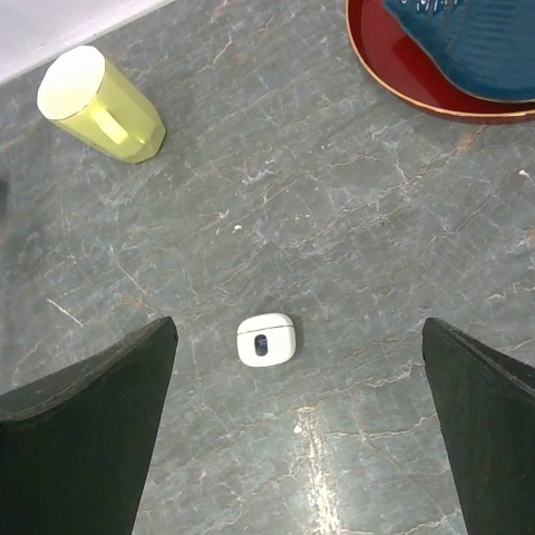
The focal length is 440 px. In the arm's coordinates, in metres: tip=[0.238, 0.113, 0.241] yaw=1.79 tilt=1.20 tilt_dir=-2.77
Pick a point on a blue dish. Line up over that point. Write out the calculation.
Blue dish: pixel (504, 50)
Spot straight below the gripper: (401, 372)
Gap right in the image ≈ 0.111 m
Gap up in the image ≈ 0.265 m
Image right, in the arm's axes = (cos(yaw), sin(yaw)) = (cos(1.79), sin(1.79)) = (-0.217, 0.976)
Image up, in the arm's axes = (-sin(yaw), cos(yaw)) = (-0.976, -0.217)
Move = gap right · image right + gap up · image up = 0.111 · (-0.217, 0.976) + 0.265 · (-0.976, -0.217) = (-0.283, 0.051) m
Goal = tip + move = (0.238, 0.113) + (-0.283, 0.051) = (-0.045, 0.164) m
Distance to move = √((-0.283)² + 0.051²) = 0.288 m
Already lined up (within 0.02 m)? 0.288 ≥ 0.02, so no
